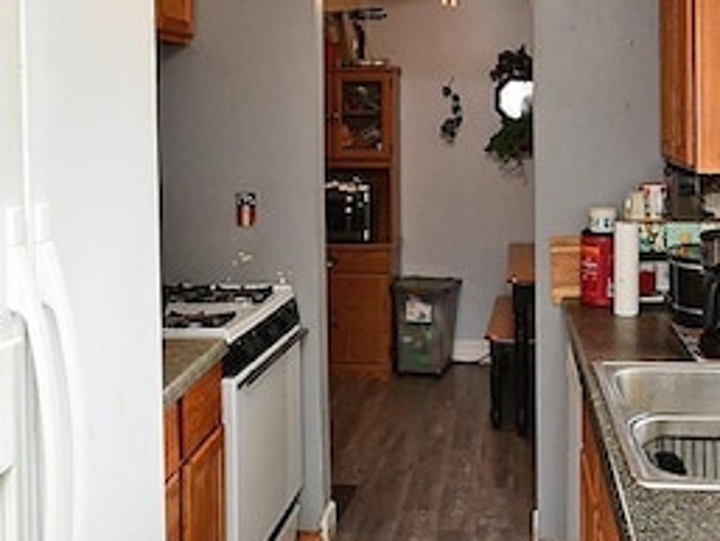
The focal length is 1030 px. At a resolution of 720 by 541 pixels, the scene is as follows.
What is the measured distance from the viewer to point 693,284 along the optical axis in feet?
9.63

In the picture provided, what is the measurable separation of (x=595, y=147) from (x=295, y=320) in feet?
4.08

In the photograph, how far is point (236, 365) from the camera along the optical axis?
10.2ft

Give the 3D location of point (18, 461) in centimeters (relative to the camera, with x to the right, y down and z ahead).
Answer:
(-45, 25, 146)

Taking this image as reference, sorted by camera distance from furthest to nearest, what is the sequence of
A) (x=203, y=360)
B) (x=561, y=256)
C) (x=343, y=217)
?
(x=343, y=217)
(x=561, y=256)
(x=203, y=360)

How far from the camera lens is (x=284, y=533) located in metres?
3.73

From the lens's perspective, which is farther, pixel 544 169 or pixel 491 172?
pixel 491 172

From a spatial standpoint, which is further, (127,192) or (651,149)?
(651,149)

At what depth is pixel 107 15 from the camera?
1.73 meters

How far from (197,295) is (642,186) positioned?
63.2 inches

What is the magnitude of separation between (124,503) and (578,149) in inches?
89.7

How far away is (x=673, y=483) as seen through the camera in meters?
1.71

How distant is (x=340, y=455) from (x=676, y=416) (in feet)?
9.88

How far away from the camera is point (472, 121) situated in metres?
6.81

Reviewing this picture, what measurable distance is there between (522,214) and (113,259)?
524 centimetres

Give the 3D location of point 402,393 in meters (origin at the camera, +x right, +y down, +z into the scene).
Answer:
(0.26, 0.72, 6.14)

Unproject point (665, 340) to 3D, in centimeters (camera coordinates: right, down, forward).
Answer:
(87, 20, 284)

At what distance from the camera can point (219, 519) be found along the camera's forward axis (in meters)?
3.02

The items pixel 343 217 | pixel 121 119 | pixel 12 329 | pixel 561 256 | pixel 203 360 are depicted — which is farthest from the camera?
pixel 343 217

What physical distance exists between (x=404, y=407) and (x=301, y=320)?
2121 millimetres

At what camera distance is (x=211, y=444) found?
9.63ft

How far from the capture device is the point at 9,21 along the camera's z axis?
142 cm

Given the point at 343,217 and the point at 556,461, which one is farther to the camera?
the point at 343,217
